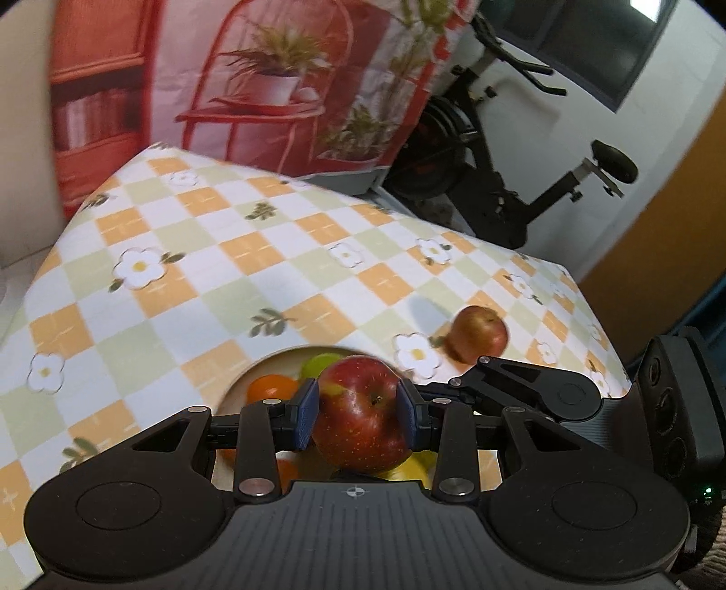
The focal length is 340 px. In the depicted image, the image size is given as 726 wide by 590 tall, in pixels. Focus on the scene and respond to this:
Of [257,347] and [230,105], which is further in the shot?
[230,105]

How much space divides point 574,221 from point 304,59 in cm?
127.5

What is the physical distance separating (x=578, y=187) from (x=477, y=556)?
1.600 m

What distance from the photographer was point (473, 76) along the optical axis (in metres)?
1.067

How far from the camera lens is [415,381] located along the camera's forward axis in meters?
0.324

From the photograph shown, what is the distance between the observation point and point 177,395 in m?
0.225

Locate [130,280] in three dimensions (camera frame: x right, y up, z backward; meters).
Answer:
(-0.213, 0.025, -0.268)

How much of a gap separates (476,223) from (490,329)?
1169 mm

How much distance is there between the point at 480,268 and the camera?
20.33 inches

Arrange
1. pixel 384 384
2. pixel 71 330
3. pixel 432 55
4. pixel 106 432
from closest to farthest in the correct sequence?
pixel 384 384 → pixel 106 432 → pixel 71 330 → pixel 432 55

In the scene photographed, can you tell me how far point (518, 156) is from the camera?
4.319 feet

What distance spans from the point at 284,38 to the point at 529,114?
3.784 ft

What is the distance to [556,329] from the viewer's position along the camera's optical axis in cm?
49.3

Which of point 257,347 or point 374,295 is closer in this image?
point 257,347

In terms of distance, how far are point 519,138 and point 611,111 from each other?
0.481 m

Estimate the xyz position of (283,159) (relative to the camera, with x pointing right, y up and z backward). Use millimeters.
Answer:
(-218, 437, -926)

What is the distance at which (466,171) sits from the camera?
1287 mm

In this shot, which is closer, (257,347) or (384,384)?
(384,384)

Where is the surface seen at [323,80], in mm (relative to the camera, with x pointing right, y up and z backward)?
(-91, 623, -780)

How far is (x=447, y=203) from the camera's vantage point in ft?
4.749

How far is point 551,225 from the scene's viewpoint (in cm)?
134.9

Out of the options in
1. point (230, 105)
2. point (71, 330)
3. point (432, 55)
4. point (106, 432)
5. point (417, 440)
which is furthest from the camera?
point (432, 55)

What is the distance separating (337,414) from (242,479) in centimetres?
7.8
